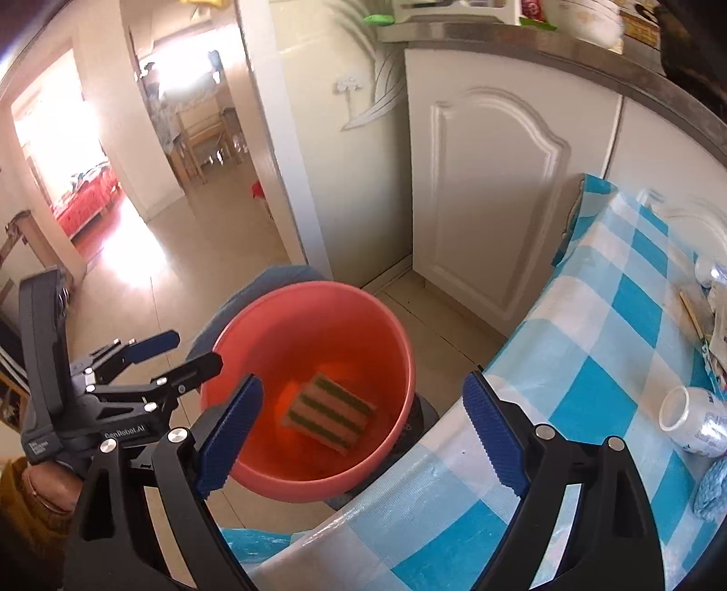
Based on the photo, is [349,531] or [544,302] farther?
[544,302]

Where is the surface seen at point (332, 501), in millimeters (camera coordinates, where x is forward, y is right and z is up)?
(356, -52, -314)

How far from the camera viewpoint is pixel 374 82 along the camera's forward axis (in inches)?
18.81

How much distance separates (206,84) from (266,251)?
5.186 ft

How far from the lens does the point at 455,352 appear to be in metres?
0.766

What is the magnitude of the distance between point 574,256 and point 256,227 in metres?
1.413

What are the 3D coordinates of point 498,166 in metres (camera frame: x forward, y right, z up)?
(0.416, 0.236, 0.240)

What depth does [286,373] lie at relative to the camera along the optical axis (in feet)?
1.273

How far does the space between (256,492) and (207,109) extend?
2434mm

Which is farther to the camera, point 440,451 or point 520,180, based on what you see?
point 520,180

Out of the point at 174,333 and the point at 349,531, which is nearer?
the point at 349,531

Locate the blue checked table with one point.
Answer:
[605,364]

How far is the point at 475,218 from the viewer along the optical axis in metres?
0.540

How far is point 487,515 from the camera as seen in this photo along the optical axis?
0.095 m

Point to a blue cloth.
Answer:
(714, 489)

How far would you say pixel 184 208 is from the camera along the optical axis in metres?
1.720

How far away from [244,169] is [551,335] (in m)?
2.344

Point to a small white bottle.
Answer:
(693,425)

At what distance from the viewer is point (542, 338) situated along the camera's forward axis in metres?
0.148

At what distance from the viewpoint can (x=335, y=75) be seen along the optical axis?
1.401 feet
